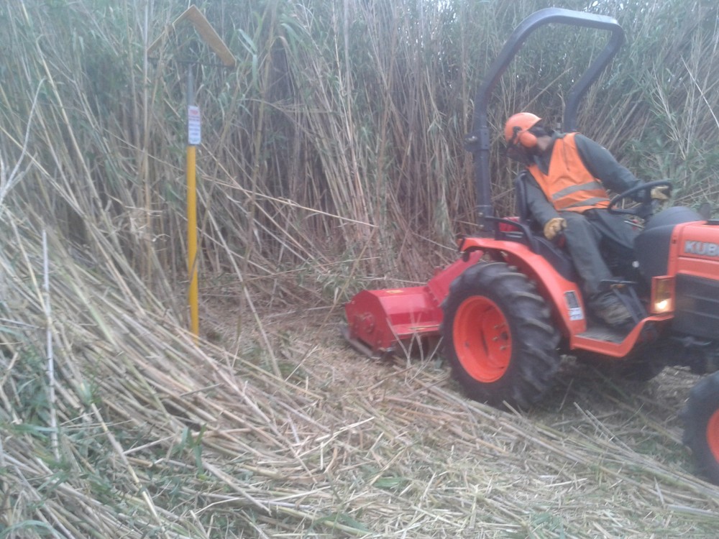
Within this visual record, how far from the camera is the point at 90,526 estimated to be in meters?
2.37

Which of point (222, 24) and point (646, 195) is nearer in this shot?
point (646, 195)

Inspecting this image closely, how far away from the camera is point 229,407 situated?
10.4 ft

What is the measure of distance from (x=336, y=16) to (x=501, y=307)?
2998 millimetres

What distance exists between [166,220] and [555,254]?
2.34m

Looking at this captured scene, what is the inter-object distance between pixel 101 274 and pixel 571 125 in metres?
2.69

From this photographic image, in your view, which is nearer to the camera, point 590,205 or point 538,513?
point 538,513

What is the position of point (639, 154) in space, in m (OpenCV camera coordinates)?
(2.18, -0.90, 5.54)

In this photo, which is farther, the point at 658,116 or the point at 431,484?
the point at 658,116

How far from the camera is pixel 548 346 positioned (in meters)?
3.46

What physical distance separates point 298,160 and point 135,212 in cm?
214

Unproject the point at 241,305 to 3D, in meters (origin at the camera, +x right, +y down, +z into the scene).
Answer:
(-0.62, 0.19, 3.75)

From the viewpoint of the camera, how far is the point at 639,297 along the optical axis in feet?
11.3

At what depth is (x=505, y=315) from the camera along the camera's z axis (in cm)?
358

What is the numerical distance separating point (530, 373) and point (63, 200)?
8.40ft

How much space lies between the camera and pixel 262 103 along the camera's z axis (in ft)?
11.9

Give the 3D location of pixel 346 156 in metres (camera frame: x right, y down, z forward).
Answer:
(-0.10, -0.87, 5.46)

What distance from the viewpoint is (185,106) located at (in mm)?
4602

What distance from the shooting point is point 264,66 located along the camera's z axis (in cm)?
541

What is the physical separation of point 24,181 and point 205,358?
1.34m

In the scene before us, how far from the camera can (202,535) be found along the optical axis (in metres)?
2.47

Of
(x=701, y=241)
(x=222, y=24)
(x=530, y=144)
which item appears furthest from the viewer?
(x=222, y=24)

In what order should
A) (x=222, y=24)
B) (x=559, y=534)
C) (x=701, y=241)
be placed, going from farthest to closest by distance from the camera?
(x=222, y=24), (x=701, y=241), (x=559, y=534)
